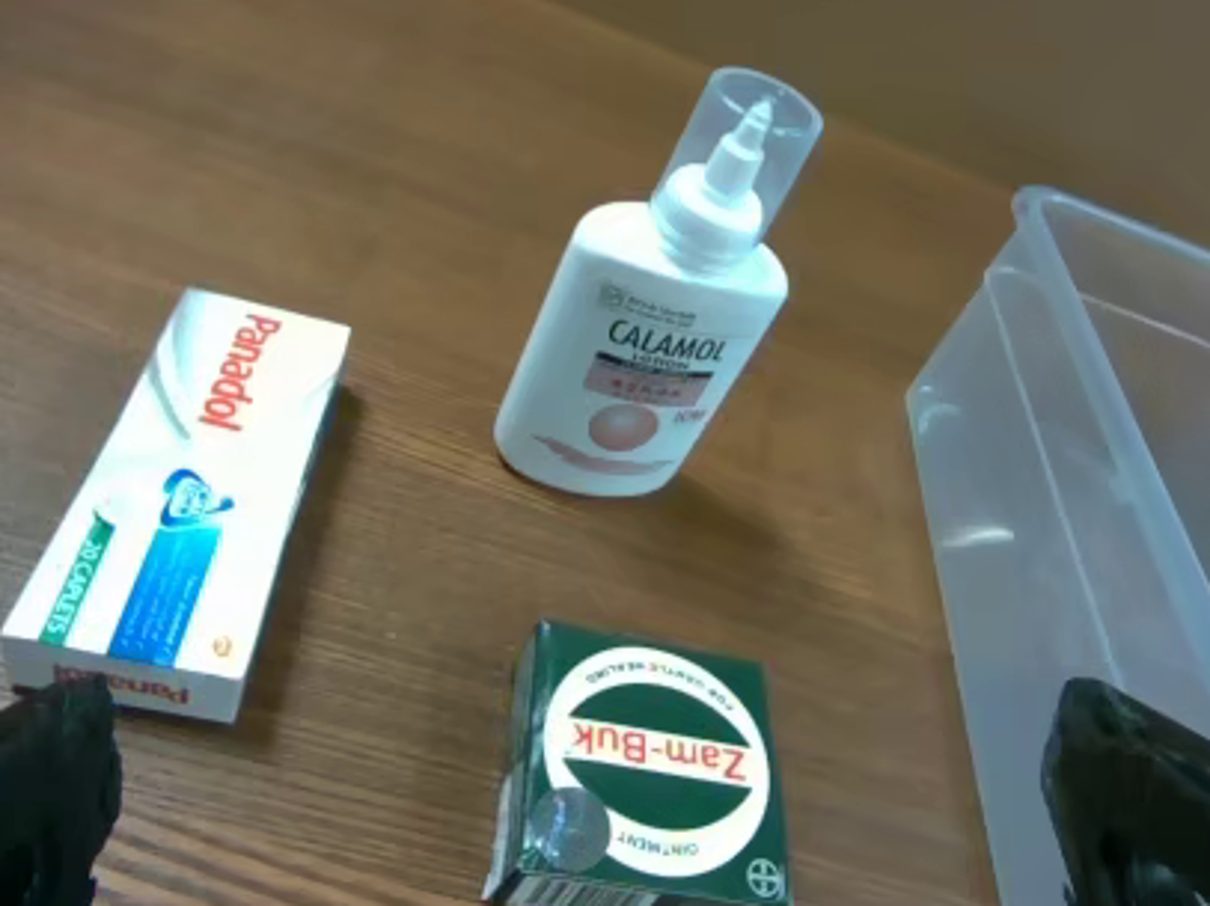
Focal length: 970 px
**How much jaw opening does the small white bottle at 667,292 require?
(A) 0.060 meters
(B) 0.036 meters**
A

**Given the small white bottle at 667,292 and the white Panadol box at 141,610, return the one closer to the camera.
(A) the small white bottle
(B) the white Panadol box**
B

